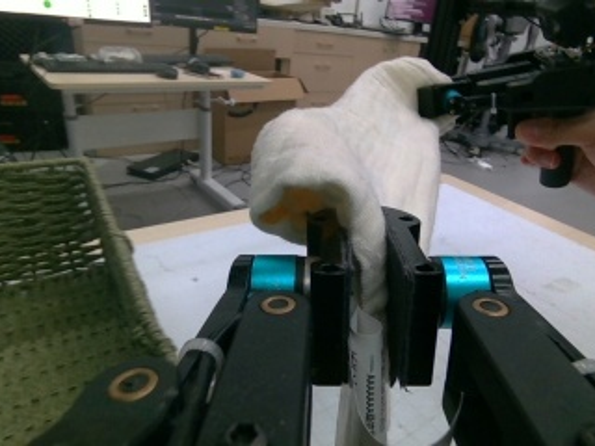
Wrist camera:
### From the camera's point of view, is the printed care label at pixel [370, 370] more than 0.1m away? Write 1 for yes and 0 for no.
0

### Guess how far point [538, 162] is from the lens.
0.32m

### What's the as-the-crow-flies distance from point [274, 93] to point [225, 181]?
0.63m

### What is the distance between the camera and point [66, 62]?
1.44m

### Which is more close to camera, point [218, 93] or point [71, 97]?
point [71, 97]

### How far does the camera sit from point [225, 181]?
2.37m

